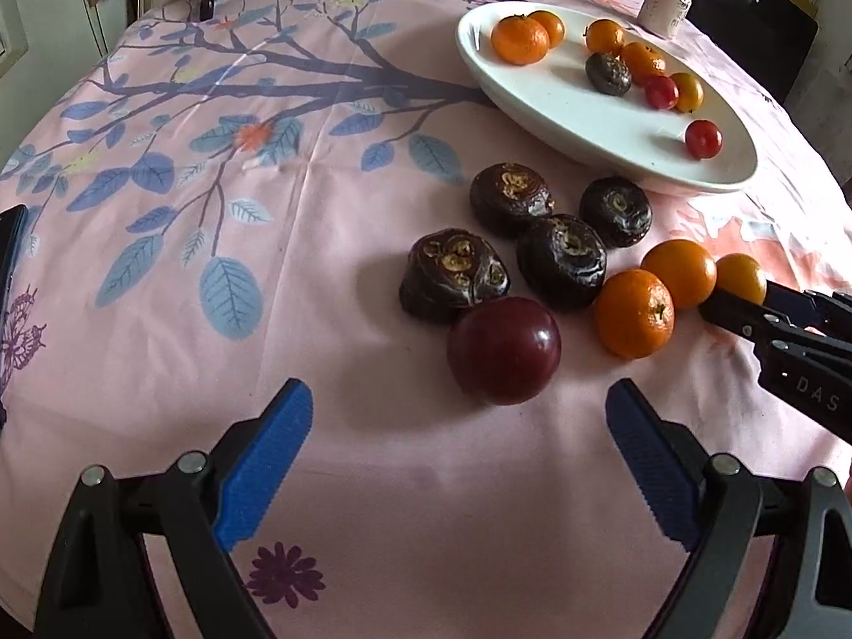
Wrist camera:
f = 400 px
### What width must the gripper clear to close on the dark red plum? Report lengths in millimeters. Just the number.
39

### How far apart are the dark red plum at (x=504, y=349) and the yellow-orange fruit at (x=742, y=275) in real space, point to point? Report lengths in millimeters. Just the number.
141

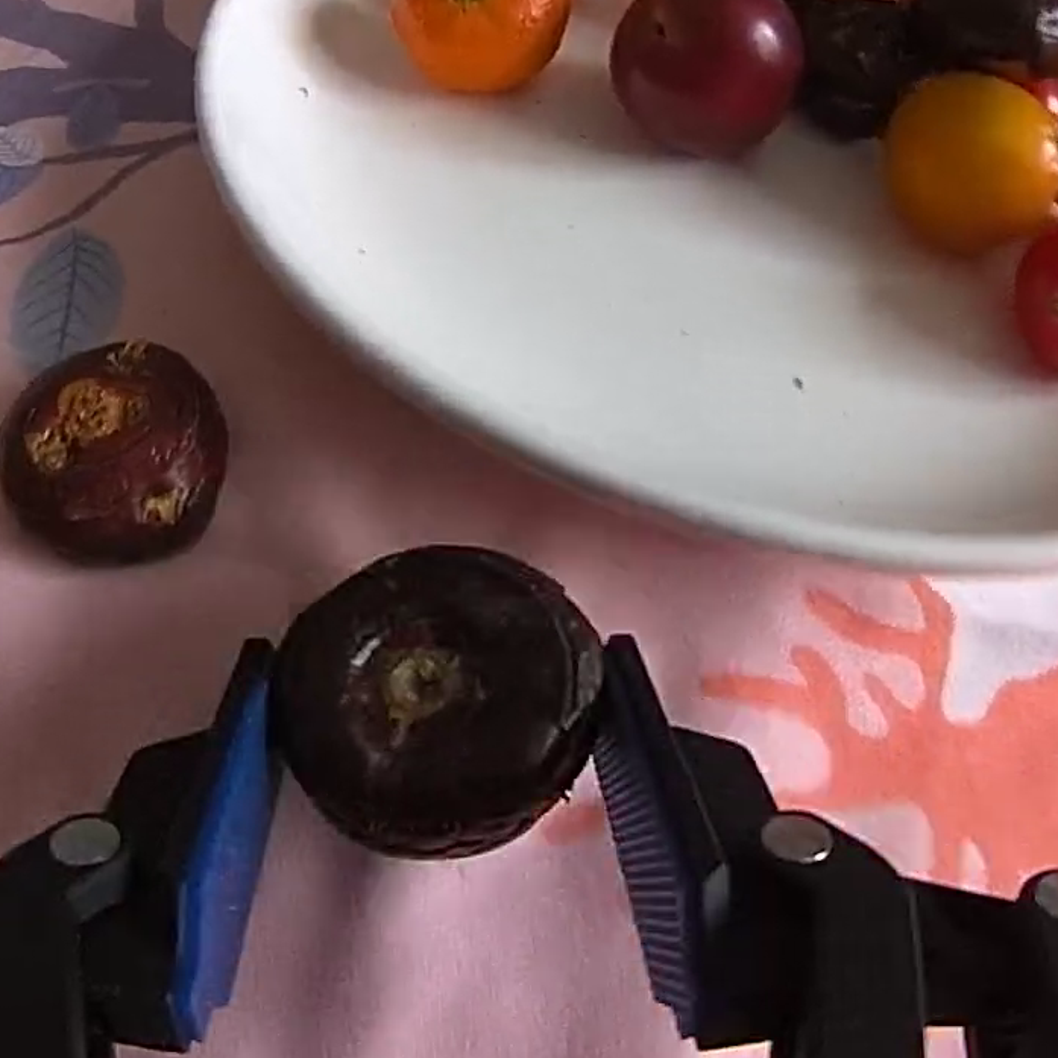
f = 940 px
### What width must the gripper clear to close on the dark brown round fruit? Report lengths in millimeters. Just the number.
40

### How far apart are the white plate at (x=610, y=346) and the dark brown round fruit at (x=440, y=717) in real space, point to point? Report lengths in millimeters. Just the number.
81

